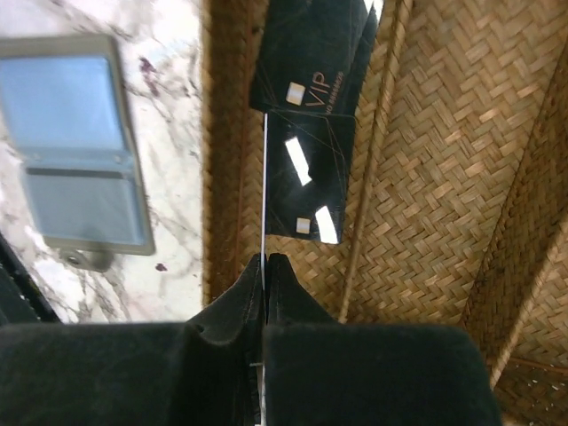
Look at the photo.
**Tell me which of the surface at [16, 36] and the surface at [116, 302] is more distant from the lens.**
the surface at [116, 302]

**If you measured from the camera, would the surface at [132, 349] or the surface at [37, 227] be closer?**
the surface at [132, 349]

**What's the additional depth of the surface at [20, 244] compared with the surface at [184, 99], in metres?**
0.083 metres

